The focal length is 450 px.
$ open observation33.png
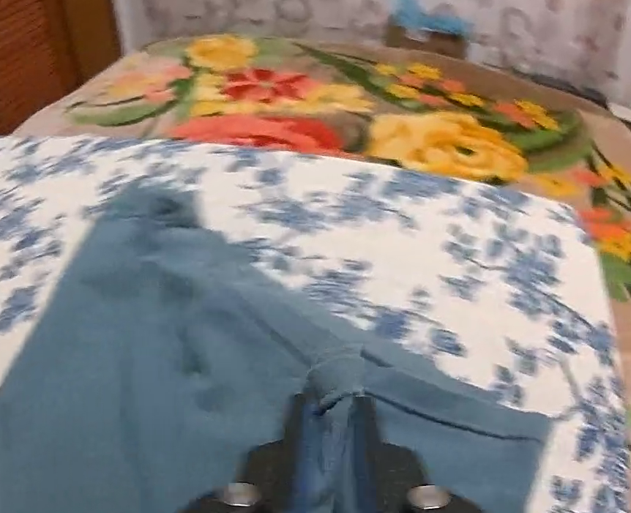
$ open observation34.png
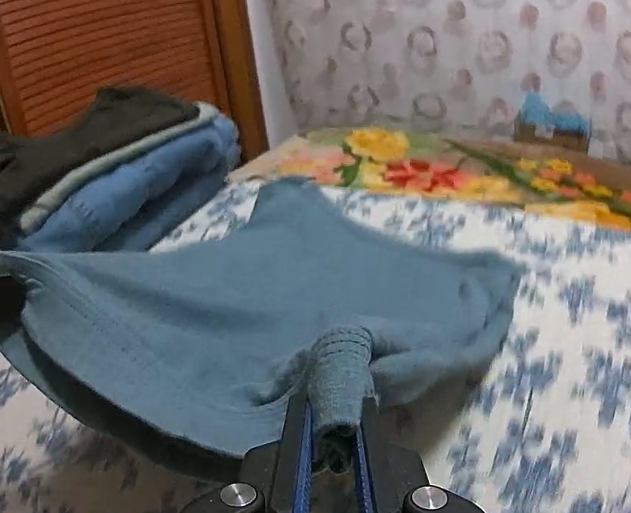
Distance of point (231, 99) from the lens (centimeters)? about 141.4 centimetres
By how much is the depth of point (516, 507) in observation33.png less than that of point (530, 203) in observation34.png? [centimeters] 87.3 centimetres
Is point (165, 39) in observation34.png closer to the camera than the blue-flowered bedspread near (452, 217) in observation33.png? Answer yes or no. no
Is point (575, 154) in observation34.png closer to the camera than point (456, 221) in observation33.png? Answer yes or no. no
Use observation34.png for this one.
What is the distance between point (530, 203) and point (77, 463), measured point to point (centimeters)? about 105.9 centimetres
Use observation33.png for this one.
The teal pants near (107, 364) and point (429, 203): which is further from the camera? point (429, 203)
